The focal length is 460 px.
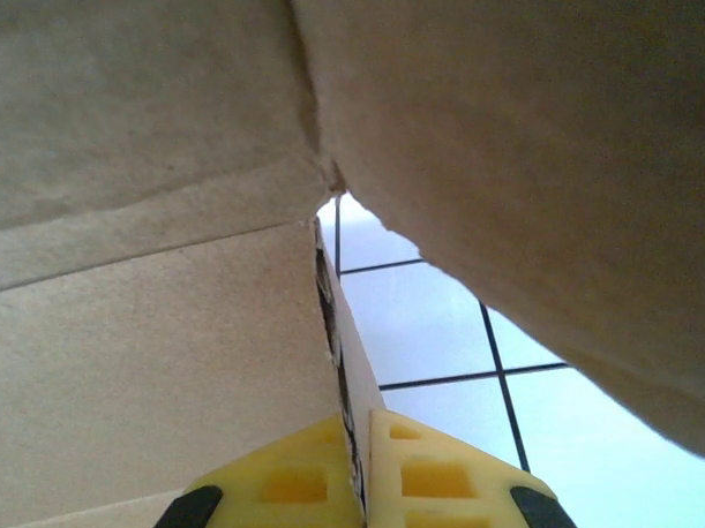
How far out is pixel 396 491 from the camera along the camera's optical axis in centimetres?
6.2

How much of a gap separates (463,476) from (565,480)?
0.20 metres

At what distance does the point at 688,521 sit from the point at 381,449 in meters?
0.21

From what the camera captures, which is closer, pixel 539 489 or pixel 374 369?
pixel 539 489

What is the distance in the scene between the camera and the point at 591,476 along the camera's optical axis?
8.73 inches

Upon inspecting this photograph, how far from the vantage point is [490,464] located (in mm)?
68

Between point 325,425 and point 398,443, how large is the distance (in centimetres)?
1.5

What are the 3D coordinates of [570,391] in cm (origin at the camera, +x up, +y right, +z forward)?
(-7.1, 12.2, 25.2)

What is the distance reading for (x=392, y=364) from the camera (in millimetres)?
288

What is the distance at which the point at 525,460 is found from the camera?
9.20 inches

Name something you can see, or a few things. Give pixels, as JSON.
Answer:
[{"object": "box", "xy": [147, 337]}]

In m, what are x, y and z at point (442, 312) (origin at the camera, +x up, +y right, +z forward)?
(-0.033, 0.061, 0.307)

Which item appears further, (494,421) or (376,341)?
(376,341)

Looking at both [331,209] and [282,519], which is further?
[331,209]

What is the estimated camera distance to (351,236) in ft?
1.23

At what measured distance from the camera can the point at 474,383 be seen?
26.8cm

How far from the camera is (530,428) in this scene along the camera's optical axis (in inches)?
9.61

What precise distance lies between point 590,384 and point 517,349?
0.04 m
